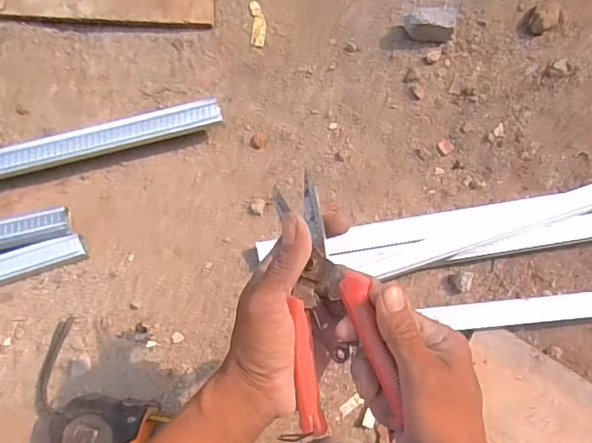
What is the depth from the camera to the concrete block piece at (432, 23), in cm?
58.6
